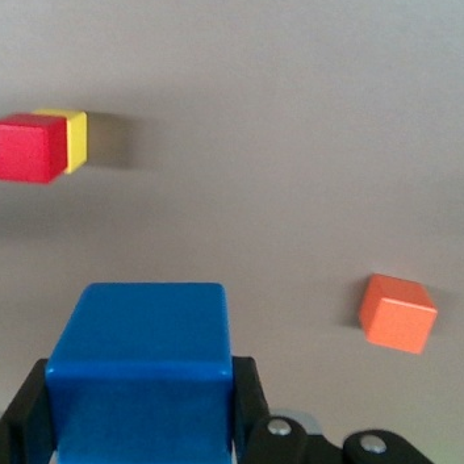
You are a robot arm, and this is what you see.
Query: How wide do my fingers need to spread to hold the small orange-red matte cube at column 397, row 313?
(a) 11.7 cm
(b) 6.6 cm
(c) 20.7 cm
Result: b
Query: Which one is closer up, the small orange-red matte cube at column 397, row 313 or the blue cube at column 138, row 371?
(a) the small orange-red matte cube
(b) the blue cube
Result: b
